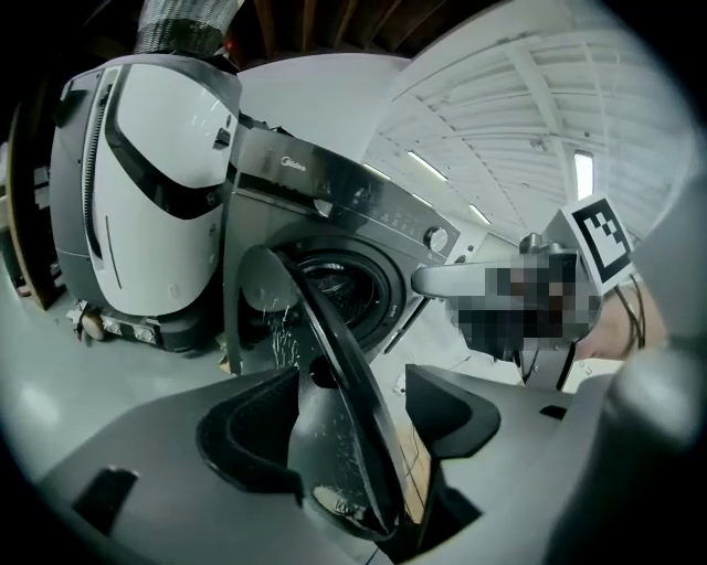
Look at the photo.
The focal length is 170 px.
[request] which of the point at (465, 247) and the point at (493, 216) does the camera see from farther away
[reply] the point at (465, 247)
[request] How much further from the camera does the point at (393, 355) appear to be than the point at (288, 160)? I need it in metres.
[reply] 1.36m
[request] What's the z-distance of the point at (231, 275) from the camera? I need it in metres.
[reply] 0.35m
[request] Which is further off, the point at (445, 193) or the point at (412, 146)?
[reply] the point at (445, 193)
